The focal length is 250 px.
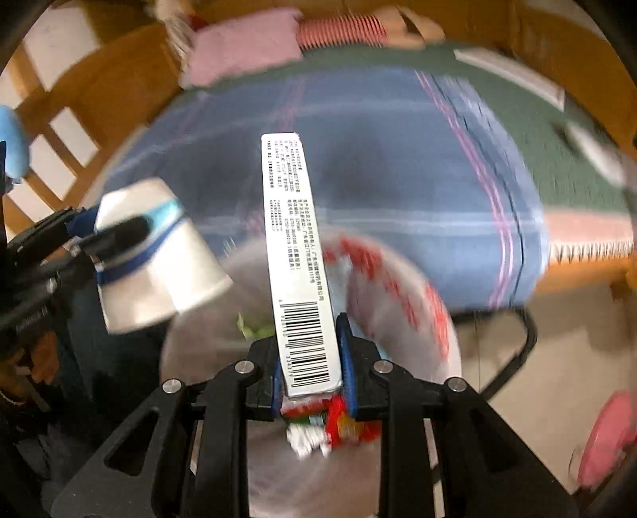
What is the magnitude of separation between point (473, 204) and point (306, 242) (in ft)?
0.908

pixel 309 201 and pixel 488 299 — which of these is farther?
pixel 488 299

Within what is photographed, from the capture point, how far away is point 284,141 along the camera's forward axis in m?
0.144

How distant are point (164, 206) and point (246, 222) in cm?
19.9

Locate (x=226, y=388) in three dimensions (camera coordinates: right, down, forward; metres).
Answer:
(-0.030, 0.044, 0.070)

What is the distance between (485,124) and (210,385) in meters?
0.579

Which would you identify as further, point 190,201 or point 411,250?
point 190,201

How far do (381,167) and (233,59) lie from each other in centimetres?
88.7

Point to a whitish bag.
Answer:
(398,287)

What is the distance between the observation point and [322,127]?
41.6 cm

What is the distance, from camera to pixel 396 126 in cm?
38.5

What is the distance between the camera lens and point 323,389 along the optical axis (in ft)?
0.306

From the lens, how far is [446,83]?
18.26 inches

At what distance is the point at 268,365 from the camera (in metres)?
0.086

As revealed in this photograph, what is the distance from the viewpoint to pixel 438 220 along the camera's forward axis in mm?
276

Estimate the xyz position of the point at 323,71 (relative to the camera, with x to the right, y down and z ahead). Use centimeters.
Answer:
(2.4, -58.0, 60.1)

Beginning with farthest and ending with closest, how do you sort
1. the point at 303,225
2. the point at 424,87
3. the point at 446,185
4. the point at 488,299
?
the point at 424,87 > the point at 446,185 > the point at 488,299 > the point at 303,225

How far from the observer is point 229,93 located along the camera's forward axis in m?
0.649
